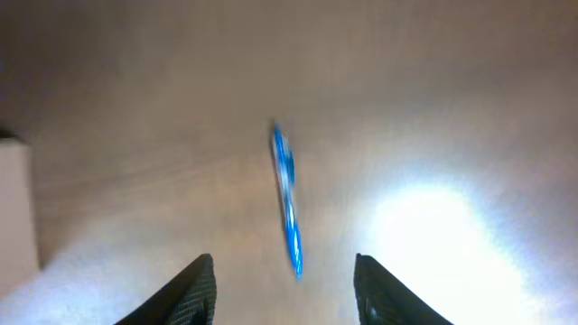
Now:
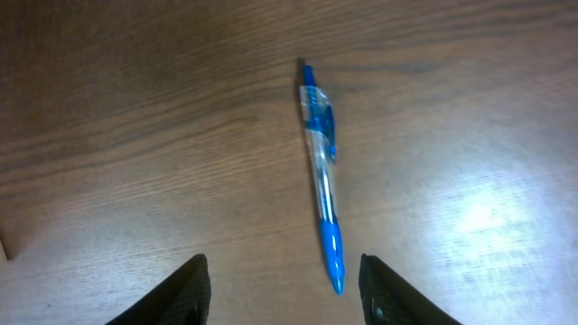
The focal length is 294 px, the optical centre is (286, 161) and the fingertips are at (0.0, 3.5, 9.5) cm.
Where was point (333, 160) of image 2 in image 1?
[294, 187]
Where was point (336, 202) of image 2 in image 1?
[296, 214]
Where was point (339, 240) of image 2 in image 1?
[299, 239]
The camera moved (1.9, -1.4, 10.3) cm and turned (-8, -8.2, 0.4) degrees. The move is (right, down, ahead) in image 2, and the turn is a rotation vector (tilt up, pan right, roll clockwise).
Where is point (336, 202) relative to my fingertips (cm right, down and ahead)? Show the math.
Match in image 1: (296, 214)
Lens distortion: small
Without the rotation = (296, 214) rotated by (8, 8.2, -0.4) degrees = (338, 173)
Disparity in y = 173 − 202 = -29 px
Pixels from centre = 173 − 161 = 12 px
Depth = (focal length × move down − pixels from centre × move ahead) ÷ disparity = (294 × (-1.4) − 12 × 10.3) ÷ (-29) = (-411.6 − 123.6) ÷ (-29) = -535.2 ÷ (-29) = 18.5 cm
Right of the camera = (x − centre x) × depth ÷ focal length = (336 − 286) × 18.5 ÷ 294 = 3.1 cm
Down from the camera = (y − centre y) × depth ÷ focal length = (202 − 161) × 18.5 ÷ 294 = 2.6 cm
Offset = (right, down, depth) − fingertips = (3.1, 2.6, 18.5) − (0.0, 3.5, 9.5) = (3.1, -0.9, 9.0) cm
If I closed now, would that point be between the fingertips? no
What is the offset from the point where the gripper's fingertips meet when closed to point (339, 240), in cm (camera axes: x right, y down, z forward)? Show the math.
Match in image 1: (299, 239)
Lens distortion: small
Without the rotation = (299, 239) rotated by (8, 8.2, -0.4) degrees = (341, 197)
Disparity in y = 197 − 240 = -43 px
Pixels from centre = 197 − 161 = 36 px
Depth = (focal length × move down − pixels from centre × move ahead) ÷ disparity = (294 × (-1.4) − 36 × 10.3) ÷ (-43) = (-411.6 − 370.8) ÷ (-43) = -782.4 ÷ (-43) = 18.2 cm
Right of the camera = (x − centre x) × depth ÷ focal length = (339 − 286) × 18.2 ÷ 294 = 3.3 cm
Down from the camera = (y − centre y) × depth ÷ focal length = (240 − 161) × 18.2 ÷ 294 = 4.9 cm
Offset = (right, down, depth) − fingertips = (3.3, 4.9, 18.2) − (0.0, 3.5, 9.5) = (3.3, 1.4, 8.7) cm
If I closed now, would that point be between the fingertips? no
